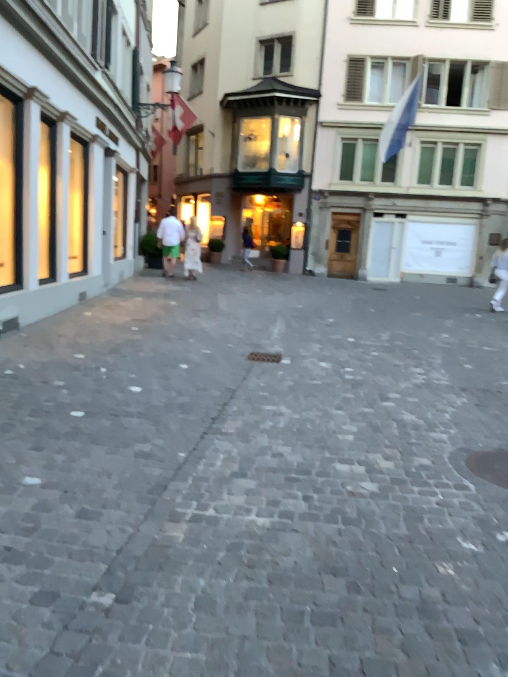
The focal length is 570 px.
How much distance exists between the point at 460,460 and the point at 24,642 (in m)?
2.58

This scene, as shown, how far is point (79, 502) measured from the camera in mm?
2654

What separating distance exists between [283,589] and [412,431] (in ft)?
6.83

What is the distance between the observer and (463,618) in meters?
1.96

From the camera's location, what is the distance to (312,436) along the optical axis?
12.2 feet

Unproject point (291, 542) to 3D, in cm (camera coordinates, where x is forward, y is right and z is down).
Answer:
(241, 16, 90)

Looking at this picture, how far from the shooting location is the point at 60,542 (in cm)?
232

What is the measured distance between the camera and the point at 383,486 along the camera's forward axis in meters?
3.01

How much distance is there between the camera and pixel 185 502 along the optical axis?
9.02 feet

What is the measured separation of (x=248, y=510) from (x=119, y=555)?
2.19 ft

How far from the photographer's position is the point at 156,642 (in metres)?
1.78

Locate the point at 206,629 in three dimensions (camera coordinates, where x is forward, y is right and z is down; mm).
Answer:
(1854, -152, 973)

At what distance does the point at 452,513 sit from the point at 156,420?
2027mm

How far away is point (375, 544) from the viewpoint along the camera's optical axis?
2.42 metres

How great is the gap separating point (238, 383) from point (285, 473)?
1.79 meters

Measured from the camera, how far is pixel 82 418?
12.6ft

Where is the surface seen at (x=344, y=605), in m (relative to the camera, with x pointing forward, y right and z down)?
(2.00, 0.32, 0.97)
